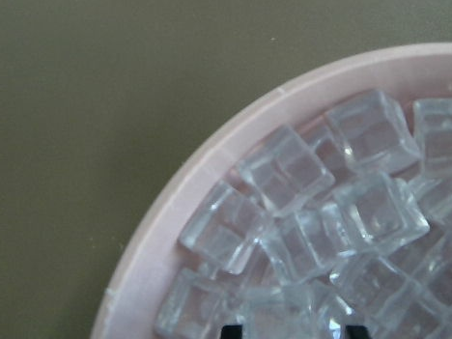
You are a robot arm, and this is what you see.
> Can I get the width of the ice at pixel column 223, row 227 in cm? Just the number.
2.4
> Let me know the depth of the ice at pixel column 223, row 227. Give it in cm. Just the number.
16.1
